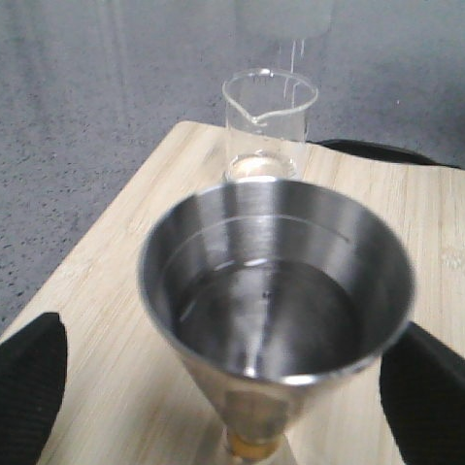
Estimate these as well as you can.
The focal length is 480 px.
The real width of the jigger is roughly two inches.
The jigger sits four inches from the camera.
